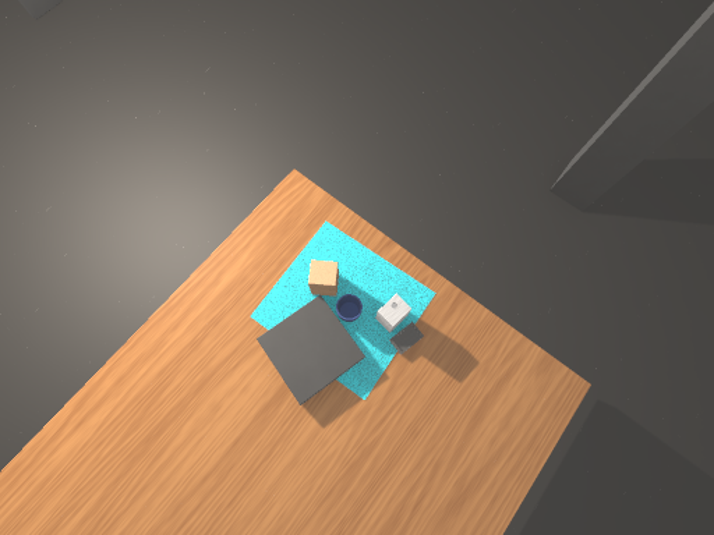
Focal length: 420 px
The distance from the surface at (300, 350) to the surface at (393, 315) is 23.2 centimeters.
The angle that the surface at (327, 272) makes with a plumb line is 90°.
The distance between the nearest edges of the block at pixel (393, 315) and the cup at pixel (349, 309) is 3.6 centimeters.
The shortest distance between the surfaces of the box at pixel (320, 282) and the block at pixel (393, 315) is 11.1 centimeters.
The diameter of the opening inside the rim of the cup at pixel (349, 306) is 5.5 centimeters.
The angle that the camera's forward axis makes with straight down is 18°.
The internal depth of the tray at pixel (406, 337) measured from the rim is 0.8 centimeters.
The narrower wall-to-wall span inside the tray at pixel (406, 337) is 3.6 centimeters.
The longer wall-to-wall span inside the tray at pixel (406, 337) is 6.3 centimeters.
